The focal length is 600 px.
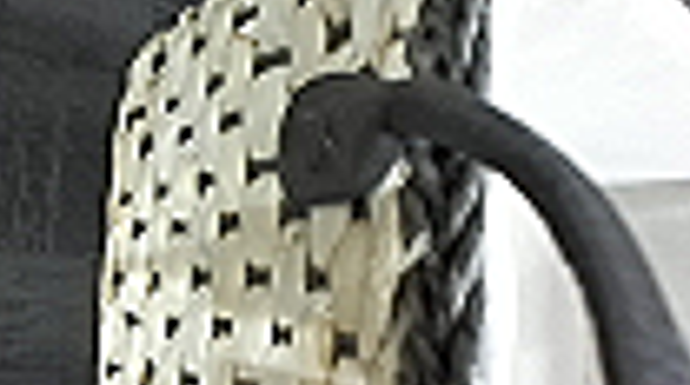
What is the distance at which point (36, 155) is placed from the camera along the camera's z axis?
2.003 ft

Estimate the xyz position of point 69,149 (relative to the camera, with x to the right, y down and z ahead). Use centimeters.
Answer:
(-30.3, -4.8, 63.5)

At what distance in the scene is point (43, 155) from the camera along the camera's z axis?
615 millimetres

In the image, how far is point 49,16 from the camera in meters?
0.627

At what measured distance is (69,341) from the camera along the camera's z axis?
62.4 cm

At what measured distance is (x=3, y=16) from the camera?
59.5 cm

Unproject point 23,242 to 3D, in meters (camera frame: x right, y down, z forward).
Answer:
(-0.339, 0.052, 0.596)

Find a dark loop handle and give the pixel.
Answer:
(620, 275)

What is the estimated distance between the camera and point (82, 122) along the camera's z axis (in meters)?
0.647

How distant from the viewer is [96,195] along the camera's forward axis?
2.147 feet

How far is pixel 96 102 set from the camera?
2.160 ft
